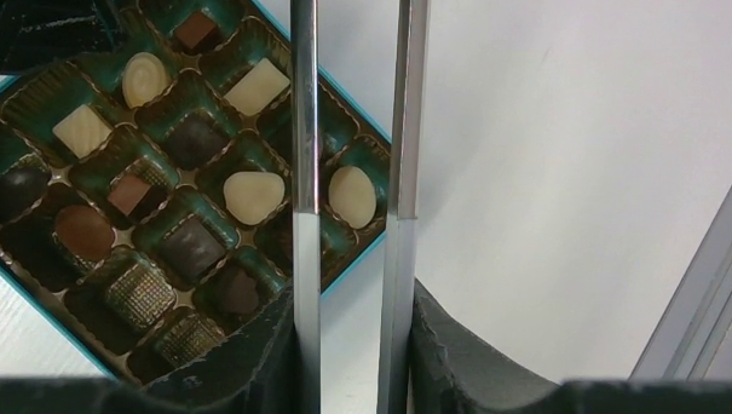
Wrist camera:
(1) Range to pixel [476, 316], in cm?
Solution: 33.8 cm.
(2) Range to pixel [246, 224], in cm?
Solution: 29.0 cm.
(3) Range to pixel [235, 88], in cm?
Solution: 29.5 cm.
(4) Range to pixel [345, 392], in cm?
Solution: 31.7 cm.
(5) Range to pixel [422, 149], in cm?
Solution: 35.0 cm.
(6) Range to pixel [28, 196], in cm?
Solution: 25.4 cm.
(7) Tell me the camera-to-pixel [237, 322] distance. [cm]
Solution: 28.2 cm.
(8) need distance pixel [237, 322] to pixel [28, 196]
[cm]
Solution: 12.1 cm.
